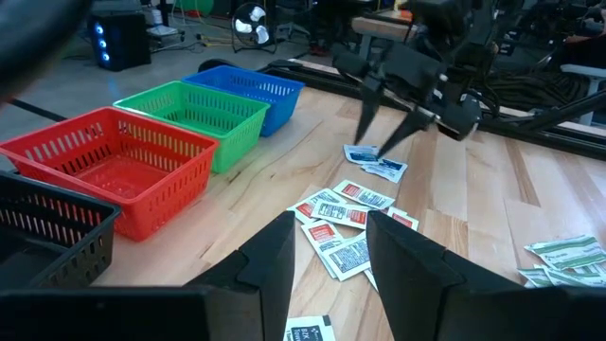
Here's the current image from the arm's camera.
Work out how far the white alcohol packet at <350, 189> is from the camera's viewpoint. Answer in m. Answer in JSON.

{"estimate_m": 0.355}

Tell me the sideways distance I'd have to cover to line up with the white alcohol packet at <350, 189>. Answer in m. Answer in JSON. Positive means right.

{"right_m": 0.042}

